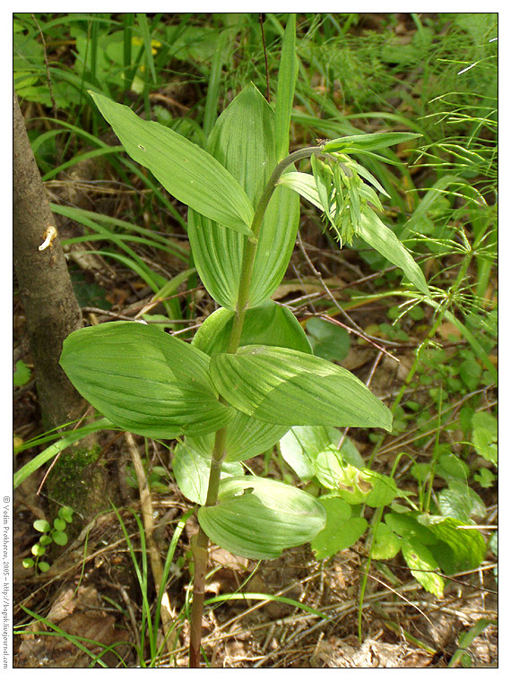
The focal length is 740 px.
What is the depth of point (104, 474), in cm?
53.7
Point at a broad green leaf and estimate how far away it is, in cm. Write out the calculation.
Pixel: (253, 175)
Edges: (233, 309), (251, 83)
Span in pixels = sqrt((251 - 233)**2 + (309 - 83)**2) = 227 px
Real span ~ 12.0 cm
Depth = focal length * real span / span in pixels = 740 * 12.0 / 227 = 39.1 cm
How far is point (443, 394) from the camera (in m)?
0.607
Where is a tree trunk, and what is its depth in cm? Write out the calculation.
Pixel: (48, 323)
Edges: (16, 98), (84, 517)
Span in pixels = sqrt((84 - 16)**2 + (517 - 98)**2) = 424 px
Real span ~ 28.3 cm
Depth = focal length * real span / span in pixels = 740 * 28.3 / 424 = 49.4 cm
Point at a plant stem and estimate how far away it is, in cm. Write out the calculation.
Pixel: (221, 433)
Edges: (189, 662), (286, 157)
Span in pixels = sqrt((286 - 189)**2 + (662 - 157)**2) = 514 px
Real span ~ 28.8 cm
Depth = focal length * real span / span in pixels = 740 * 28.8 / 514 = 41.5 cm
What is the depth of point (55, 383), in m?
0.513
